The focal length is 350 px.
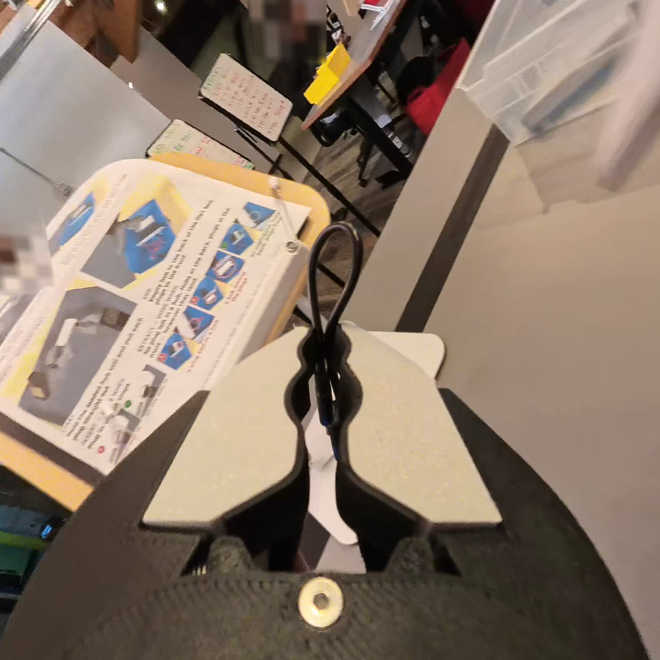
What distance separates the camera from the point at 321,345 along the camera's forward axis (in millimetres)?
127

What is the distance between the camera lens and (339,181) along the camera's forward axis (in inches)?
150.69

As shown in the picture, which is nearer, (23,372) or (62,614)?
(62,614)

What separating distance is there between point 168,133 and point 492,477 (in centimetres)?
158.1

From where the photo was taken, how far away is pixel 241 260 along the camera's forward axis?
0.318 meters

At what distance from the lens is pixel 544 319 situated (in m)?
0.292

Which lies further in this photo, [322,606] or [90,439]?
[90,439]

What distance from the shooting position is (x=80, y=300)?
13.04 inches

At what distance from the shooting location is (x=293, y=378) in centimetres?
9.7

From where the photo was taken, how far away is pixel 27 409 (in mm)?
298

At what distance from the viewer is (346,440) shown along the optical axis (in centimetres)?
7.7

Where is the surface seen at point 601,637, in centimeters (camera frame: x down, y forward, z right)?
(4.3, 4.6, 3.7)

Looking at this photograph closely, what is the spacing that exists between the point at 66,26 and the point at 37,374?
6812 millimetres

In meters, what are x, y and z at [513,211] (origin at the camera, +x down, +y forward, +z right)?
(-0.122, 0.385, 0.192)

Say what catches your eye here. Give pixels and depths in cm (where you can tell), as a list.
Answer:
- yellow-edged board (130, 300): 32.3 cm
- white plate (417, 346): 38.3 cm
- black USB cable (335, 264)

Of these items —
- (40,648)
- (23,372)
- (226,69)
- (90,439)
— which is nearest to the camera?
(40,648)

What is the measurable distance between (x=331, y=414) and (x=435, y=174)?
523mm

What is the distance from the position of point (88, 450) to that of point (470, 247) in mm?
423
